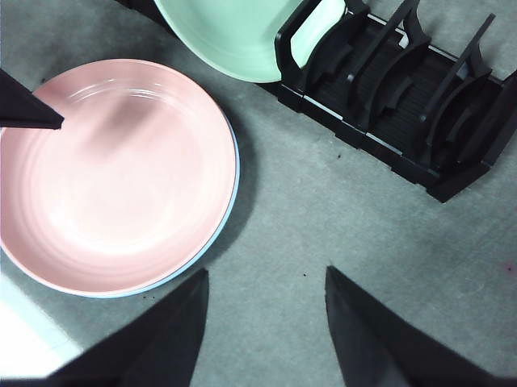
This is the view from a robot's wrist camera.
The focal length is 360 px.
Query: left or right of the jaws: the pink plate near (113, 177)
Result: It's left for the pink plate near (113, 177).
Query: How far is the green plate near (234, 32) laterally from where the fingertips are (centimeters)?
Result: Close to 2.6 cm left.
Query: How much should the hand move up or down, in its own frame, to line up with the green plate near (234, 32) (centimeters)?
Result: Move 8.6 cm up.
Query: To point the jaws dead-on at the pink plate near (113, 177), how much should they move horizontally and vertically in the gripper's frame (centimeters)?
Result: Move 13.4 cm left and 3.3 cm down.
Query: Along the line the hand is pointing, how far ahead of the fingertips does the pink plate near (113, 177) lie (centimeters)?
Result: It's 20.2 cm.
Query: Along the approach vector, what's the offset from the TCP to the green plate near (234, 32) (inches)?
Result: I'd say 8.9 in.
